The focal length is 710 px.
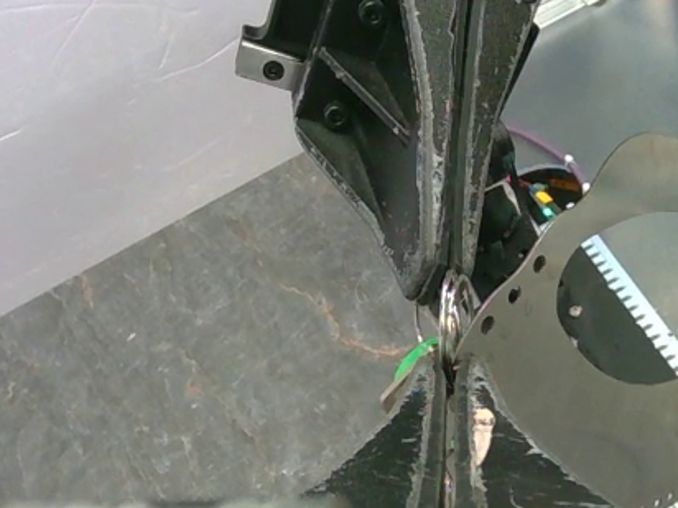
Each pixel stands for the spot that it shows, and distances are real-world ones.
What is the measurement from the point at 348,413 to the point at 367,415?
0.02 m

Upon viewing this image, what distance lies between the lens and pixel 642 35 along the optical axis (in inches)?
28.94

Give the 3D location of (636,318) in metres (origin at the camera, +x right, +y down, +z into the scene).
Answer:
(0.233, 0.050, 0.529)

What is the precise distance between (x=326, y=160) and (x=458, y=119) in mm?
46

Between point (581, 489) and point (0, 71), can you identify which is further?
point (0, 71)

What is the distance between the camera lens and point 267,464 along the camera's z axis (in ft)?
1.99

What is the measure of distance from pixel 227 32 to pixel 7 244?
14.55 inches

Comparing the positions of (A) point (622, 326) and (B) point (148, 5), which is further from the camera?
(B) point (148, 5)

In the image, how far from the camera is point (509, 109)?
2.480ft

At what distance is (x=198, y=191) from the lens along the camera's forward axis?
3.020 feet

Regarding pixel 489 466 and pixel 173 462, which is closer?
pixel 489 466

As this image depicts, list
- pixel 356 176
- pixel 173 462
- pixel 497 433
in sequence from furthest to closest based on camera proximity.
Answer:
pixel 173 462 → pixel 356 176 → pixel 497 433

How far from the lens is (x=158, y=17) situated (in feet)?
2.56

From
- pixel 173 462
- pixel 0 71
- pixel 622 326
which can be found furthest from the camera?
pixel 0 71

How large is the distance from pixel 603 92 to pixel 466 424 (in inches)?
26.85

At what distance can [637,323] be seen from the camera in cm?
52.5

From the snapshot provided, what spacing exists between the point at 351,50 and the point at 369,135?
0.02 meters

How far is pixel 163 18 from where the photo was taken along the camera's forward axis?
30.87 inches

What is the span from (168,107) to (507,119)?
379mm

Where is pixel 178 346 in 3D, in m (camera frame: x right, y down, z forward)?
(-0.157, 0.094, 0.751)

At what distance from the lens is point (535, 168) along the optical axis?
26.68 inches

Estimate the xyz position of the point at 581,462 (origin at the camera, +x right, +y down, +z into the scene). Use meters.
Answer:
(0.060, 0.052, 0.167)

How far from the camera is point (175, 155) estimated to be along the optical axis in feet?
2.90
